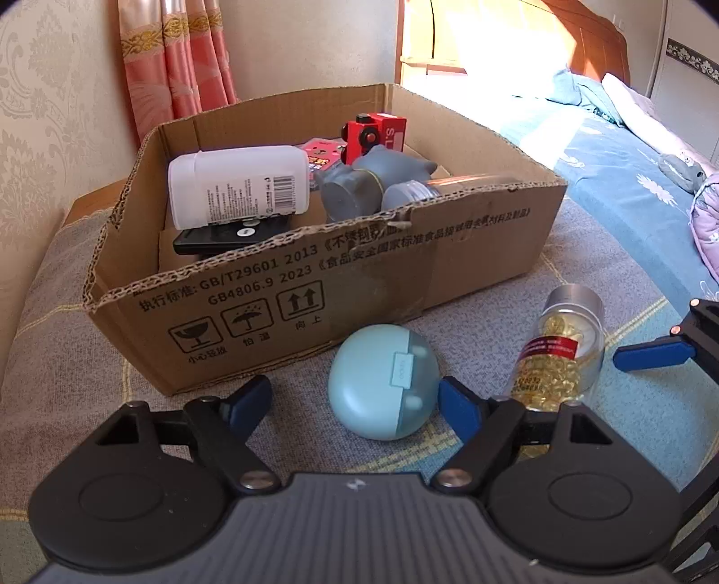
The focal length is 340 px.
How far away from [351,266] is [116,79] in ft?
2.52

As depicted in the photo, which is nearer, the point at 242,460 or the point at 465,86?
the point at 242,460

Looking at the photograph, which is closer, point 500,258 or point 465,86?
point 500,258

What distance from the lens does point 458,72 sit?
1077 mm

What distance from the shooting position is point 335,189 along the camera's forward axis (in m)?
0.19

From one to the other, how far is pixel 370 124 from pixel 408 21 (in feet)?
3.77

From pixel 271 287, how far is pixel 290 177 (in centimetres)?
8.4

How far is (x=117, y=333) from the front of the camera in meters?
0.11

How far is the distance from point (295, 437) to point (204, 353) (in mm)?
57

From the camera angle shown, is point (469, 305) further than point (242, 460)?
Yes

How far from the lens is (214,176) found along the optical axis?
6.54 inches

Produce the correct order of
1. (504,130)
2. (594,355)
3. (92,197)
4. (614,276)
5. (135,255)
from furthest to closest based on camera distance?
(504,130) > (92,197) > (614,276) > (135,255) > (594,355)

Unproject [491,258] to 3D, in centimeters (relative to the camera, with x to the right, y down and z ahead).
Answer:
(7.8, -2.4, 17.8)

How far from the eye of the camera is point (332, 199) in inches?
7.67

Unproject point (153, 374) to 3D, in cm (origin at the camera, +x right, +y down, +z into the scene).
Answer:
(-9.5, 3.5, 13.5)

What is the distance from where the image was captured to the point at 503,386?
16.5 centimetres

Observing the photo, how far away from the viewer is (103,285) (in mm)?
112

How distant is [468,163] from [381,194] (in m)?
0.10

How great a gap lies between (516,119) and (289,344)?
38.33 inches

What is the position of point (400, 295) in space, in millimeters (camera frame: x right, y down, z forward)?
(23, -3, 168)

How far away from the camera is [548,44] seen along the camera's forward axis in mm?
1036

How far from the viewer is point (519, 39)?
1002 millimetres

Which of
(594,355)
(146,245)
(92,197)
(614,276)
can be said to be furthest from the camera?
(92,197)
